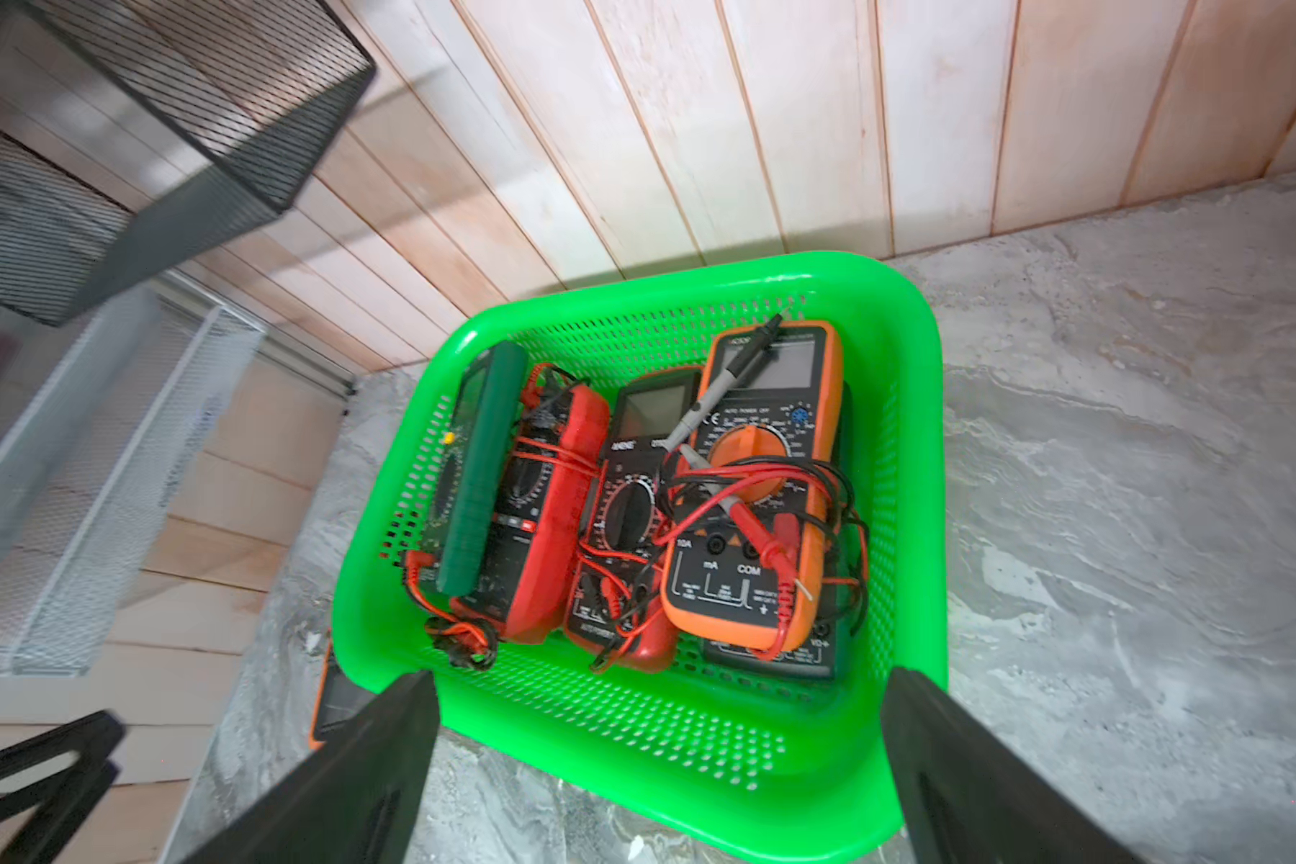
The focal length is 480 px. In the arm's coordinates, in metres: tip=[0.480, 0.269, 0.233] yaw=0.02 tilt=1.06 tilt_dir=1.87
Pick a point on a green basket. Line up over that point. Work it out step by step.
Green basket: at (751, 760)
Where the gripper would land: (829, 719)
Gap right in the image ≈ -0.030 m
Gap up in the image ≈ -0.015 m
Image right, in the arm's axes = (cos(yaw), sin(yaw)) = (cos(0.02), sin(0.02)) = (1.000, 0.020)
Image up, in the arm's axes = (-sin(yaw), cos(yaw)) = (-0.020, 1.000)
Move = gap right * image right + gap up * image up = -0.030 * (1.000, 0.020) + (-0.015) * (-0.020, 1.000) = (-0.030, -0.016) m
Target = tip + move = (0.480, 0.269) + (-0.030, -0.016) = (0.450, 0.253) m
Length of the move = sqrt((-0.030)^2 + (-0.016)^2) = 0.034 m
Already lined up (within 0.02 m)? 0.034 >= 0.02, so no
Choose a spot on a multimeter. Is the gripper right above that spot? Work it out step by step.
Multimeter: at (775, 415)
Where the gripper would land: (829, 719)
Gap right in the image ≈ 0.001 m
Gap up in the image ≈ 0.136 m
Image right, in the arm's axes = (cos(yaw), sin(yaw)) = (cos(0.02), sin(0.02)) = (1.000, 0.020)
Image up, in the arm's axes = (-sin(yaw), cos(yaw)) = (-0.020, 1.000)
Move = gap right * image right + gap up * image up = 0.001 * (1.000, 0.020) + 0.136 * (-0.020, 1.000) = (-0.002, 0.136) m
Target = tip + move = (0.480, 0.269) + (-0.002, 0.136) = (0.478, 0.405) m
Length of the move = sqrt((-0.002)^2 + 0.136^2) = 0.136 m
Lined up (within 0.02 m)? 0.136 >= 0.02, so no
